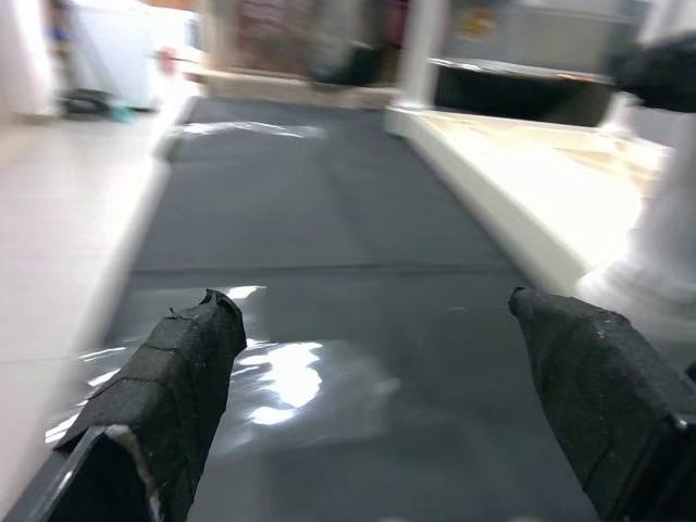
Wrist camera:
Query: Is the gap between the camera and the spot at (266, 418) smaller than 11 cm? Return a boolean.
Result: False
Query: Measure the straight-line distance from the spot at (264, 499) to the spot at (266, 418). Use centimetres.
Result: About 3.6 cm
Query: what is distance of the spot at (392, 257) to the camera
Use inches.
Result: About 12.5 in
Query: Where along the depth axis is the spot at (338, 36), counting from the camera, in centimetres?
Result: About 106.3 cm
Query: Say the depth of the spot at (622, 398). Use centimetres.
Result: About 6.7 cm
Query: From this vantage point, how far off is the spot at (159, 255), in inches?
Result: About 11.4 in
